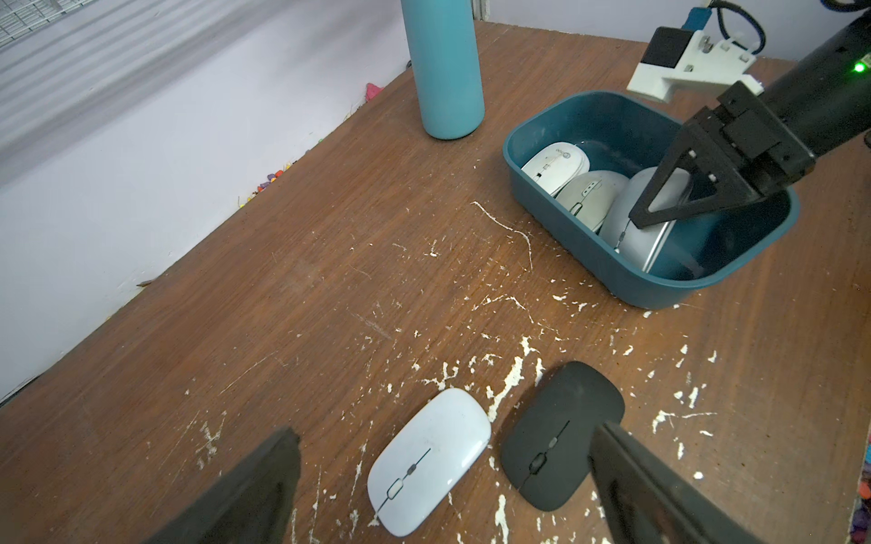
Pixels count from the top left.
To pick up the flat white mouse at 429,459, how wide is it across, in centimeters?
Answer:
5.7
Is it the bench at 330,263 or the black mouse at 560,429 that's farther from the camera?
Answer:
bench
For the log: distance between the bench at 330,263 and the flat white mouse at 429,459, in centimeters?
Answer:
24.9
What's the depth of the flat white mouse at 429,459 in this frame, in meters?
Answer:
0.241
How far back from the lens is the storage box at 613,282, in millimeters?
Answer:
282
